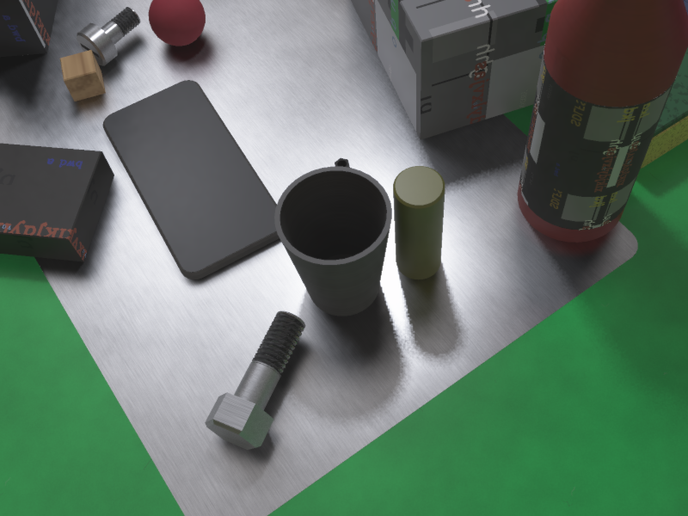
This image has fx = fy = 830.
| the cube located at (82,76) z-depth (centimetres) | 60.6 |
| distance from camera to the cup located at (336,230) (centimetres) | 51.6 |
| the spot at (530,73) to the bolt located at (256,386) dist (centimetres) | 28.0 |
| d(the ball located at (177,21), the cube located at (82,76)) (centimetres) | 8.0 |
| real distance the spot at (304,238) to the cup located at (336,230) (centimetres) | 2.5 |
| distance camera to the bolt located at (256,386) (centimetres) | 47.0 |
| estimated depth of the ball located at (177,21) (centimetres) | 61.3 |
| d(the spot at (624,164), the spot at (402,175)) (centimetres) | 12.5 |
